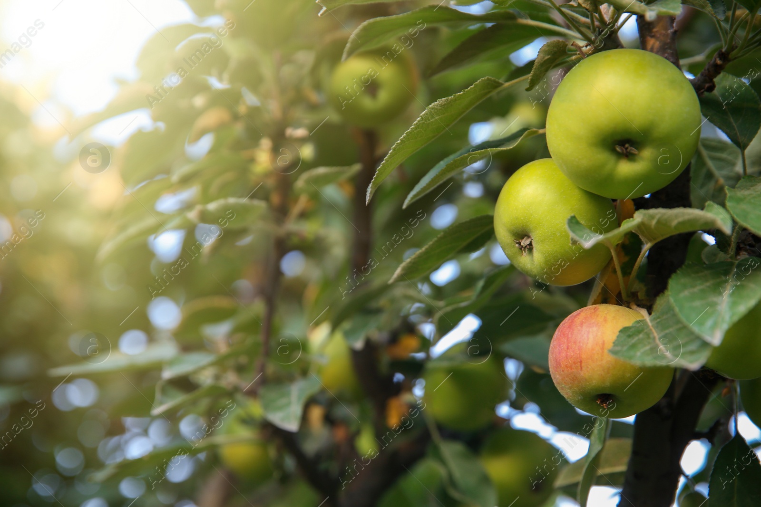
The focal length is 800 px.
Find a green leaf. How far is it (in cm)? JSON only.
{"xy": [414, 25], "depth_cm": 47.1}
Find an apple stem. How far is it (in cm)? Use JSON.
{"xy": [618, 271], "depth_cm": 38.3}
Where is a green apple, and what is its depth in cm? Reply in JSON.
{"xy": [624, 124], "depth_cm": 36.1}
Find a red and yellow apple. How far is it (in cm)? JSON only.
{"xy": [601, 367], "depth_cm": 36.5}
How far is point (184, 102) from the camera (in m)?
0.665
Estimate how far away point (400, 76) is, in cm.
65.1
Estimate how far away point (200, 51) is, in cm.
63.5
